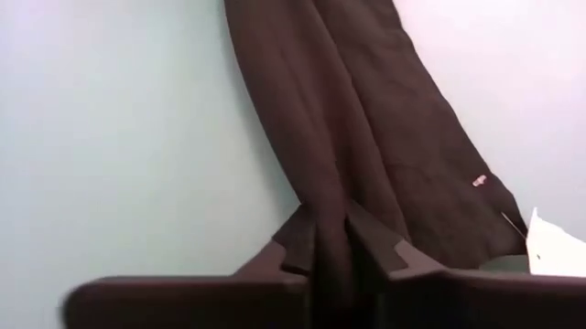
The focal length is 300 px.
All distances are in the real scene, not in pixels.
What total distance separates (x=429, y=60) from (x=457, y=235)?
9.7cm

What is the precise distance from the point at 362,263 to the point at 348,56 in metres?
0.107

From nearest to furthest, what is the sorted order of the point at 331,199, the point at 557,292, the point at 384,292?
the point at 557,292 < the point at 384,292 < the point at 331,199

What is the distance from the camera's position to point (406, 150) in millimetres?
140

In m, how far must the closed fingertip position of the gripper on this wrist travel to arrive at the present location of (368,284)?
0.041

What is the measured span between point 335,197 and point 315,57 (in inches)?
2.68

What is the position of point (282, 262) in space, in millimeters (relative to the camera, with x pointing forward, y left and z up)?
(62, 3, -21)

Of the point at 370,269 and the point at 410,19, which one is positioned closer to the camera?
the point at 370,269

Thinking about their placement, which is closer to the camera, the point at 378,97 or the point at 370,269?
the point at 370,269

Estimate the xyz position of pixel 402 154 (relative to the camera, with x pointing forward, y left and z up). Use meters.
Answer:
(0.138, -0.049, 0.005)

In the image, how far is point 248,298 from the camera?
0.110 ft

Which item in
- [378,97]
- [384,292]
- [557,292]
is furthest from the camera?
[378,97]

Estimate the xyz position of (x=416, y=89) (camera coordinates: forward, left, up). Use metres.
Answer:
(0.151, -0.060, 0.039)

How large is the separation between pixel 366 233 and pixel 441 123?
0.097 m

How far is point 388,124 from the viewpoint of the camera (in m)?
0.141

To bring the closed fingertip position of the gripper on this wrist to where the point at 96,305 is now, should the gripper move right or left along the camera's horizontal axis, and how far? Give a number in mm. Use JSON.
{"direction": "left", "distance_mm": 34}

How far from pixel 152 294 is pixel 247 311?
0.011m

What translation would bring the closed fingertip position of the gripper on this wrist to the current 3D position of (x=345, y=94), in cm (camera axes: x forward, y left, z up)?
(2.3, -1.1, 5.0)

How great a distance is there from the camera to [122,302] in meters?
0.034

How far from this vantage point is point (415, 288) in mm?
50

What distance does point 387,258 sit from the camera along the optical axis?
6.4 cm

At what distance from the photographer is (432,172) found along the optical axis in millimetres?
139

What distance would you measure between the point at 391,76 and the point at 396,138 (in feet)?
0.111

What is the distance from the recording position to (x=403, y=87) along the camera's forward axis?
0.492 ft

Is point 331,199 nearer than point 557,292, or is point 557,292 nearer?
point 557,292

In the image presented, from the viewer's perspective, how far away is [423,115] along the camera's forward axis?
147 mm

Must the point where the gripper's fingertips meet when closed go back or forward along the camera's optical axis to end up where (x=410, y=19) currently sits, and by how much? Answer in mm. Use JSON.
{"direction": "forward", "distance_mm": 64}
